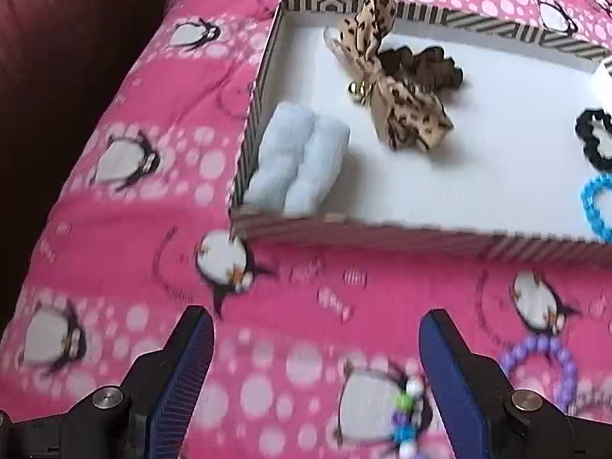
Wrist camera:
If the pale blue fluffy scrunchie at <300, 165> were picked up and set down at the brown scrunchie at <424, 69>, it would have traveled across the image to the right.
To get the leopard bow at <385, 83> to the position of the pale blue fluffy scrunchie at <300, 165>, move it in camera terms 2 inches to the left, 3 inches down and 2 inches back.
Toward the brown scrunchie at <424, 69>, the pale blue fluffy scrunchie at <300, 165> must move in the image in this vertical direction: up.
